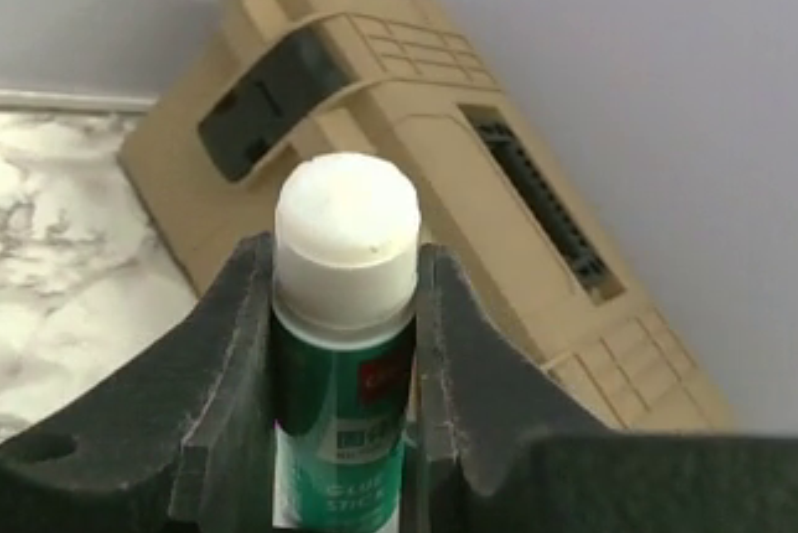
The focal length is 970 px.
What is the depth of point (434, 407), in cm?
8.6
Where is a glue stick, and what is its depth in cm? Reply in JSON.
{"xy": [345, 281], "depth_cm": 11.4}
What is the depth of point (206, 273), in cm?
68.8
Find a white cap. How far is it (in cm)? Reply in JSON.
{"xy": [345, 207], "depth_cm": 11.7}
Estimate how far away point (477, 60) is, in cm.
78.5
